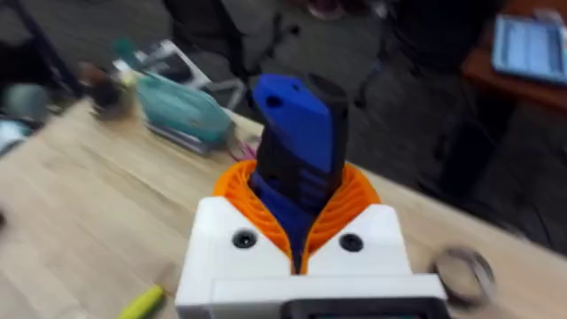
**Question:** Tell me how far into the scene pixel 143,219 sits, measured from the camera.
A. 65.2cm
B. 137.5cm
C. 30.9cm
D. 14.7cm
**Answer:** A

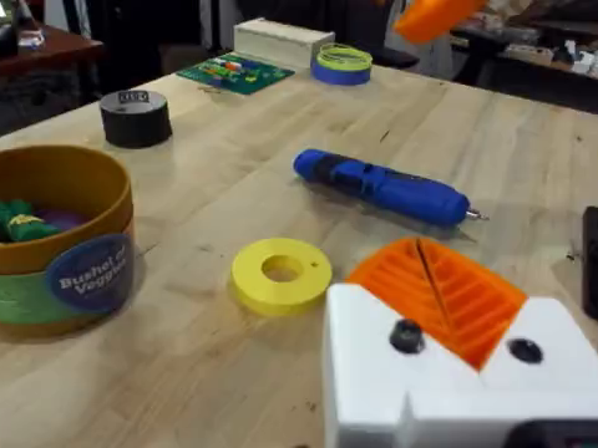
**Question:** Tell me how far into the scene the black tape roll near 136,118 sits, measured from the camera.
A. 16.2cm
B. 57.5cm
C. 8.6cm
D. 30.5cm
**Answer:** B

